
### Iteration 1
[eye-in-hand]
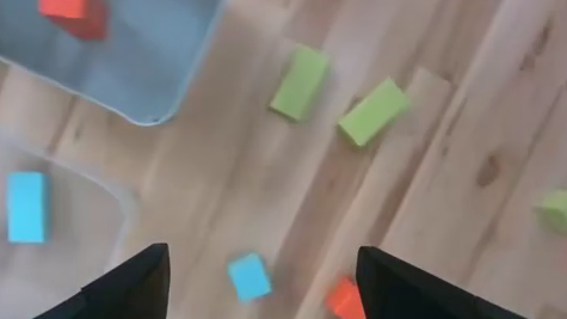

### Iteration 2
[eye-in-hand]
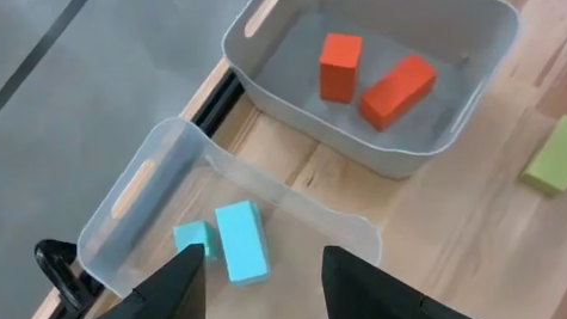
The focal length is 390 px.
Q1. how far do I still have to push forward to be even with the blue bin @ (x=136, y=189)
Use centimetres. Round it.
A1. 21

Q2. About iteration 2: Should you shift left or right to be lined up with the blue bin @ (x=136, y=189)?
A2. left

